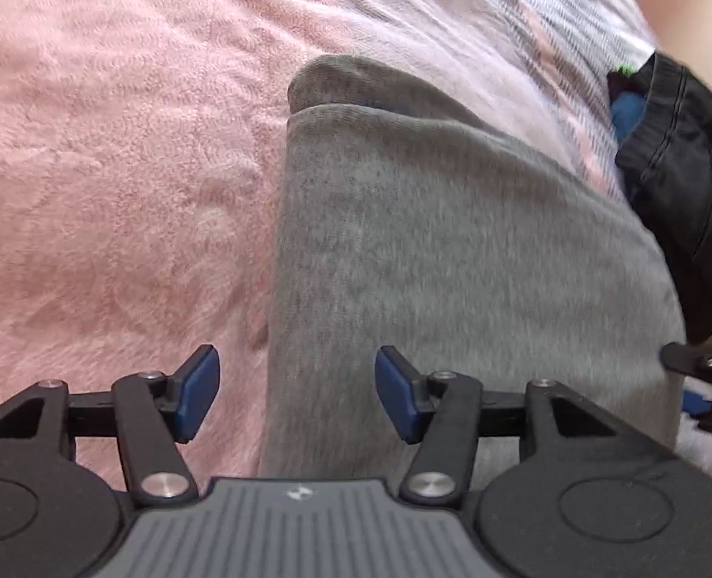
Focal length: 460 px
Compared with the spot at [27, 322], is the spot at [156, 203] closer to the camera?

no

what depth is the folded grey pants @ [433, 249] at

Approximately 0.204 m.

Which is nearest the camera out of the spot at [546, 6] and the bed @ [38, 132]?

It's the bed @ [38, 132].

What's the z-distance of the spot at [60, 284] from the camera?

The spot at [60, 284] sits about 0.167 m away.

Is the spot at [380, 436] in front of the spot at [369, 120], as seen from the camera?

yes

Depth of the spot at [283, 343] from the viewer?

Looks like 0.182 m.

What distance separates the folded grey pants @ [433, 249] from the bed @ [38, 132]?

Roughly 0.203 m.

